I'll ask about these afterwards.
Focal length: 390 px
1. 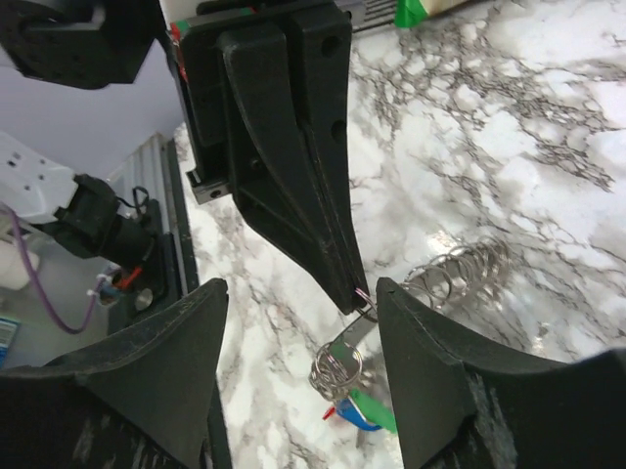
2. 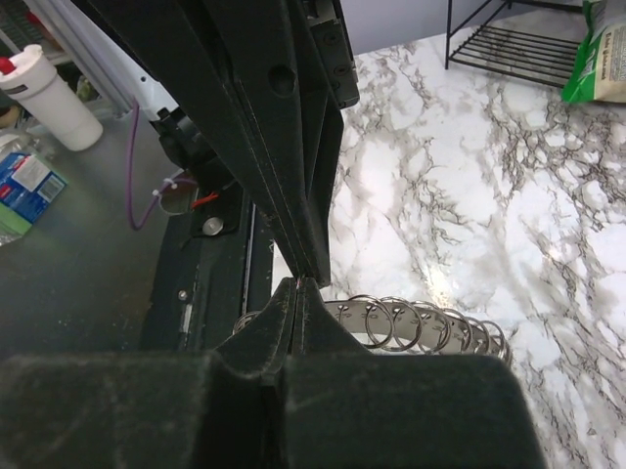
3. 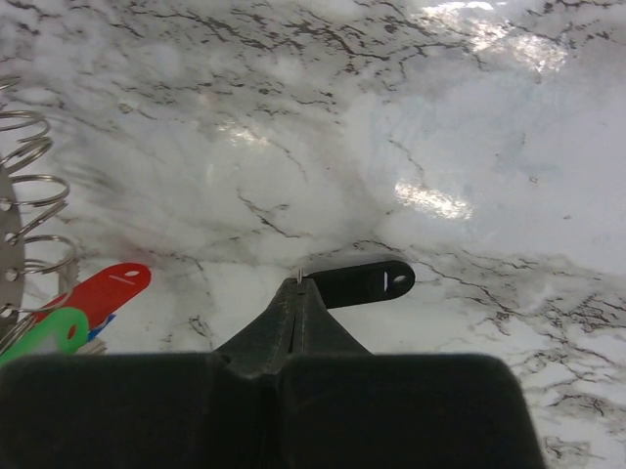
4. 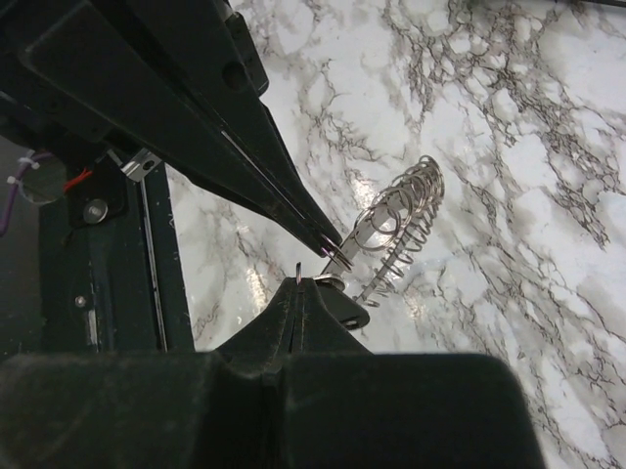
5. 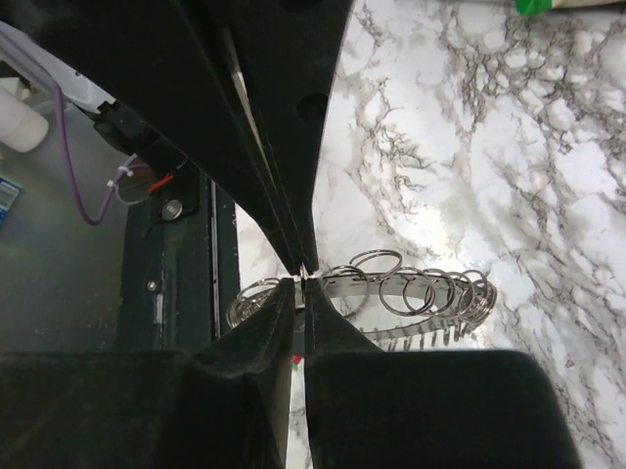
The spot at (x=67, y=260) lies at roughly 52.9 cm from the camera.
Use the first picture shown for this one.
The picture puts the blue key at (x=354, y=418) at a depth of 28.3 cm.
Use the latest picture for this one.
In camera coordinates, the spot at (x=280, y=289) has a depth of 12.8 cm.
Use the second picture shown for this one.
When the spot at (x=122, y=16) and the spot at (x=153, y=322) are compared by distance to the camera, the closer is the spot at (x=122, y=16).
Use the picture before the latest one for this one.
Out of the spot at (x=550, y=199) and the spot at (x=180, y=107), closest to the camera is the spot at (x=180, y=107).
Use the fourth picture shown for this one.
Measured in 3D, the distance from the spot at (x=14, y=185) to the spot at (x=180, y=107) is 48.5 cm.
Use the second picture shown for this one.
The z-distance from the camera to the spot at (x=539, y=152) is 46.2 cm.
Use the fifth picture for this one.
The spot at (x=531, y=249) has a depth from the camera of 33.8 cm.
